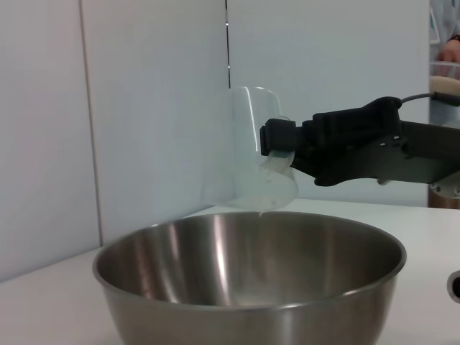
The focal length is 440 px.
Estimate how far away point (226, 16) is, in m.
0.922
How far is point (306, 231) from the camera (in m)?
0.414
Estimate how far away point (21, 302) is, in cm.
46.7
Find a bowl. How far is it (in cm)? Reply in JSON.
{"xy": [248, 269], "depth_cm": 42.3}
